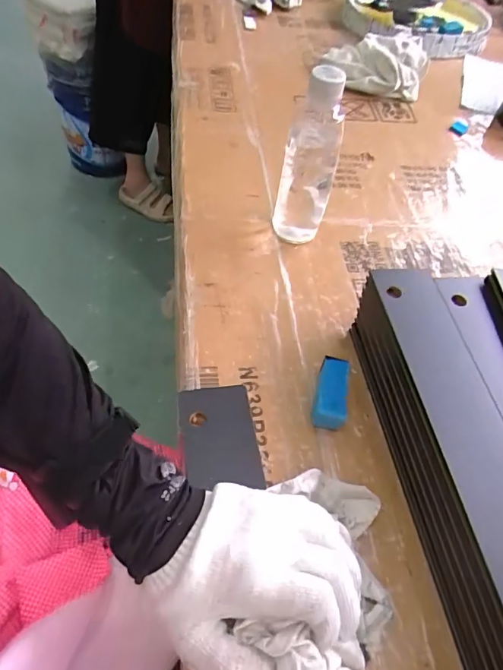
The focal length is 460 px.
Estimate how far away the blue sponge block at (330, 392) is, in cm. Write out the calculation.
Edge pixels: (335, 357), (327, 429)
Physical span: about 6.7 cm
Span in the image = sqrt((335 - 327)^2 + (429 - 357)^2) = 72 px
Depth = focal length * physical span / span in the image = 460 * 6.7 / 72 = 42.8 cm
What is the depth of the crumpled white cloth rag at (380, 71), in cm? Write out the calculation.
Edge pixels: (322, 55), (424, 74)
Physical span: about 17.4 cm
Span in the image = sqrt((424 - 322)^2 + (74 - 55)^2) = 104 px
Depth = focal length * physical span / span in the image = 460 * 17.4 / 104 = 77.0 cm
